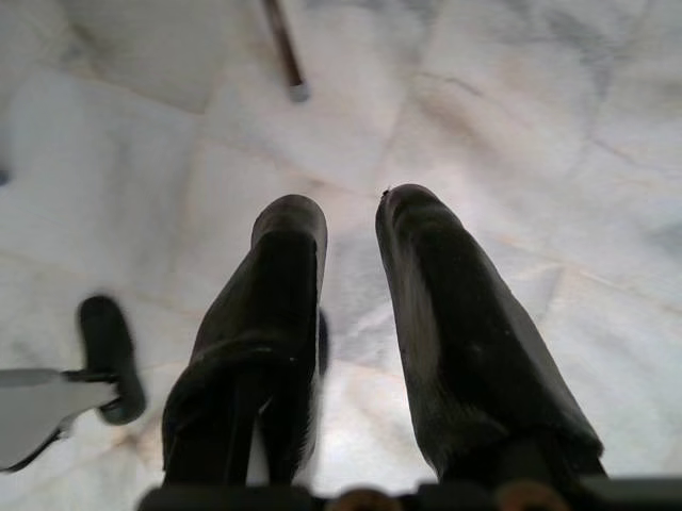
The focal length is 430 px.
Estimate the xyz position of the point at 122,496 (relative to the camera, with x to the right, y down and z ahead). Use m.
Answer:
(-0.334, 0.376, 0.656)

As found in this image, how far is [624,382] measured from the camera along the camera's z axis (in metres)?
0.669

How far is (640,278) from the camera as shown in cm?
65.8

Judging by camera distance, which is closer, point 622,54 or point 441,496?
point 441,496

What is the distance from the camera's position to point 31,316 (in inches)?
25.57

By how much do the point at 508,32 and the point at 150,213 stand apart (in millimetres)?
603

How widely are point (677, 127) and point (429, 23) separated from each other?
0.409 m

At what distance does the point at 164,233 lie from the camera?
0.644 metres

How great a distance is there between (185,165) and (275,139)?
0.457 ft

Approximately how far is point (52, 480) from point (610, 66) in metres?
1.058

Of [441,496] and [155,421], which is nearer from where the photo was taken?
[441,496]

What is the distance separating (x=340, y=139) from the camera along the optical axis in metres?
0.643

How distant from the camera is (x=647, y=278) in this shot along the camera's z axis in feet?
2.160

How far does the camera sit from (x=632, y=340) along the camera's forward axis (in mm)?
665

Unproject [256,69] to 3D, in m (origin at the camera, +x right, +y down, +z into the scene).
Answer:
(-0.124, -0.270, 0.635)

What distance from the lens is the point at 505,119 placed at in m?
0.647

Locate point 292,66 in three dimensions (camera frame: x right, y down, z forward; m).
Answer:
(-0.065, -0.254, 0.587)

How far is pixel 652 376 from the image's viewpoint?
2.194ft

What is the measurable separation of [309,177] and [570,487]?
0.600 metres

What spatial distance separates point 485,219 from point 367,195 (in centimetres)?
18.4

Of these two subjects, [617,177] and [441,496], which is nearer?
[441,496]
